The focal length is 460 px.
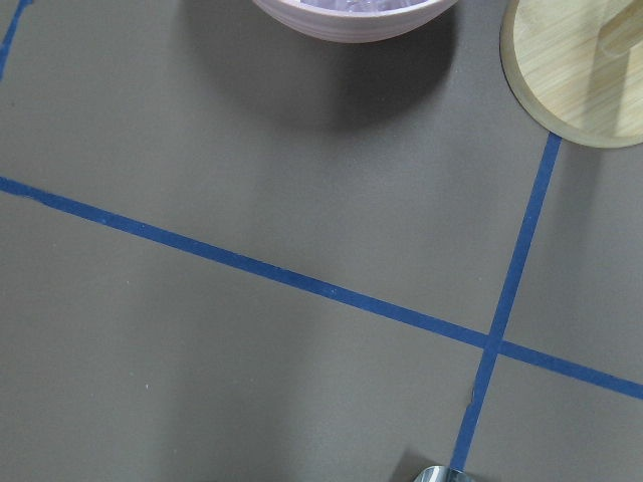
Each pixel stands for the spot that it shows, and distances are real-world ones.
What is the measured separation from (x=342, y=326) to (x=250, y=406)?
8.3cm

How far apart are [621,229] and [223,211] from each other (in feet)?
0.94

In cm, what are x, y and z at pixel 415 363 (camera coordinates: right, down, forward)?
(6.5, 8.6, 32.4)

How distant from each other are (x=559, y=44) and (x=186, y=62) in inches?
10.56

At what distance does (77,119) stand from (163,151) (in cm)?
6.6

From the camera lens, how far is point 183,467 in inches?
12.44

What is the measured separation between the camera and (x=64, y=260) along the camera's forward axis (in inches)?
12.81

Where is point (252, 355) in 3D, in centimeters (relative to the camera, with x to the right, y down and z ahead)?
(-4.9, 8.1, 32.3)

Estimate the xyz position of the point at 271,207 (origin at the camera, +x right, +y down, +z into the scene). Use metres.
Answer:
(-0.036, -0.023, 0.331)

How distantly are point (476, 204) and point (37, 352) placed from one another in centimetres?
32.5

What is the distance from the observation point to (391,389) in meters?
0.32

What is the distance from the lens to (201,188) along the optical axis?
13.03 inches

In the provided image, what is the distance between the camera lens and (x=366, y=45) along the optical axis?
0.34m

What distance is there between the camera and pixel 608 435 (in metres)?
0.32

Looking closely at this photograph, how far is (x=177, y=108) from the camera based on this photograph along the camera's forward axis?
1.100ft

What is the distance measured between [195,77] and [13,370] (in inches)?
9.48

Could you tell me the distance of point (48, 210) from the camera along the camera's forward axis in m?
0.33

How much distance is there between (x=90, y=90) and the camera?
1.100 feet
